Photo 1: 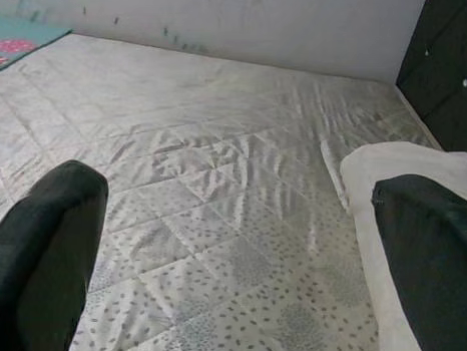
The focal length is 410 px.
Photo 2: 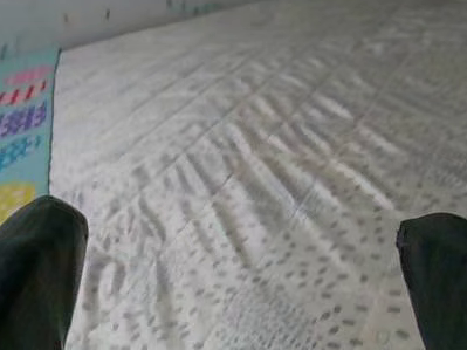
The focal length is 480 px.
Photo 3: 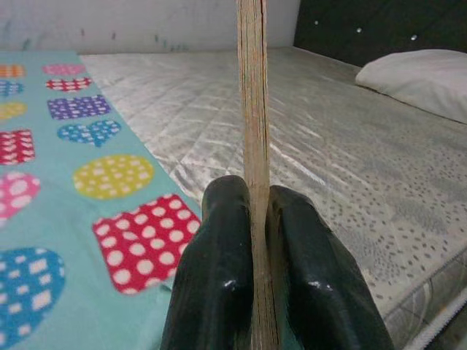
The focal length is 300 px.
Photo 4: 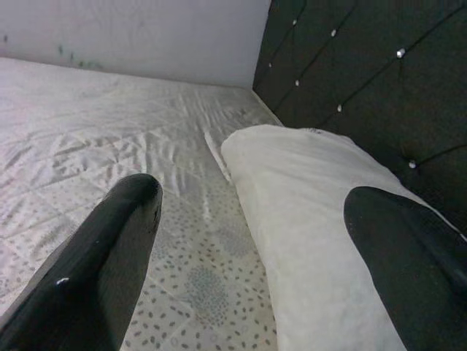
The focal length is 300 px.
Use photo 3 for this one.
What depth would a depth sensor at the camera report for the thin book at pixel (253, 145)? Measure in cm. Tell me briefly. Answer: I'd say 9.8 centimetres.
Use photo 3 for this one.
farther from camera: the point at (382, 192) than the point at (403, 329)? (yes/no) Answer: Yes
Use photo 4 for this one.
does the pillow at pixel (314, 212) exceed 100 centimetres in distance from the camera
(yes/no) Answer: No
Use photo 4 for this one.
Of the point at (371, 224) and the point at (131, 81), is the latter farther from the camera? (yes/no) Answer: Yes
